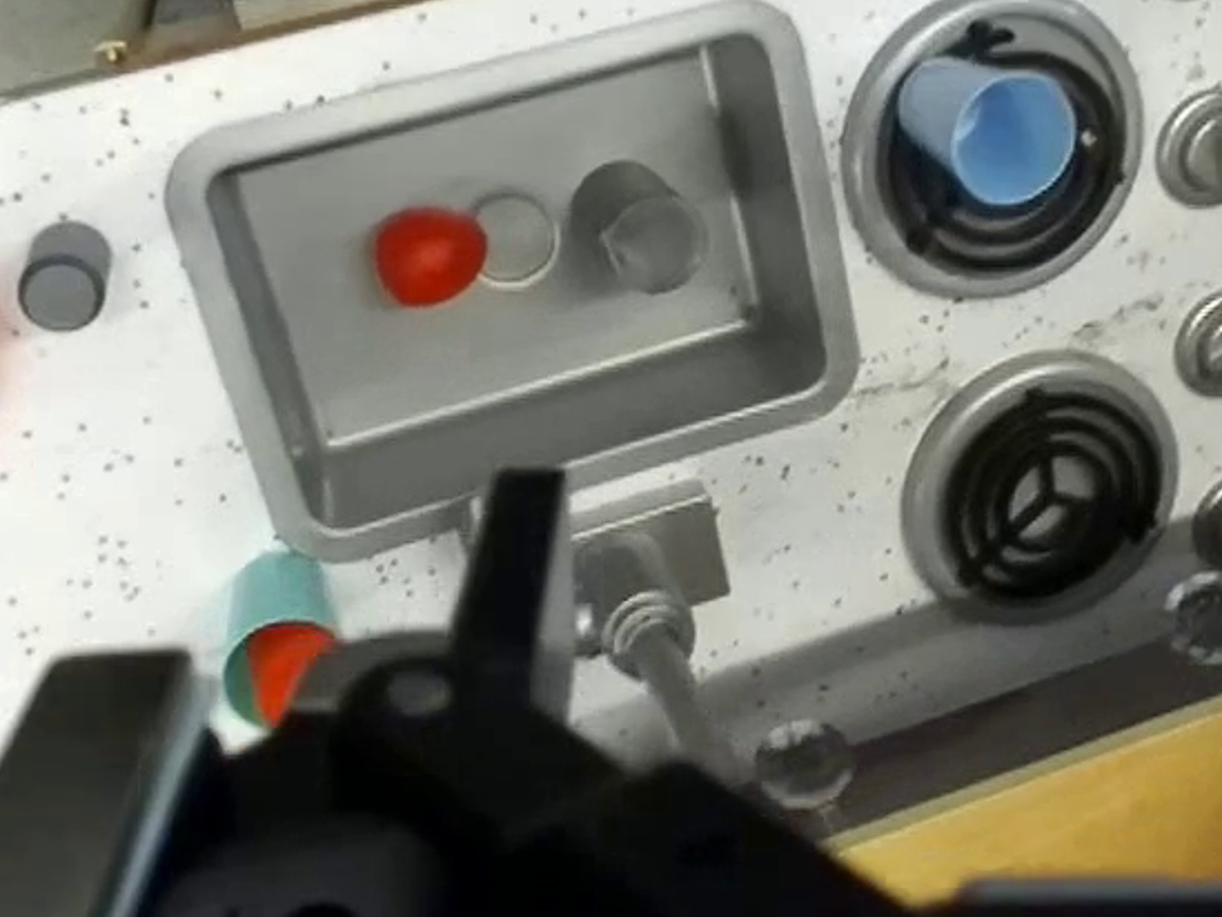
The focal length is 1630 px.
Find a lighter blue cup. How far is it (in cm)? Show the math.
Location: (984, 116)
Endpoints: (973, 198), (996, 69)
Apparent size = √((996 - 973)² + (198 - 69)²) = 131 px
Actual size ≈ 4.8 cm
Distance = focal length × actual size / apparent size = 1630 × 4.8 / 131 = 59.7 cm
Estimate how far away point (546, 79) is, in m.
0.621
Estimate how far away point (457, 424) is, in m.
0.716
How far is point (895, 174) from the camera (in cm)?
65.3
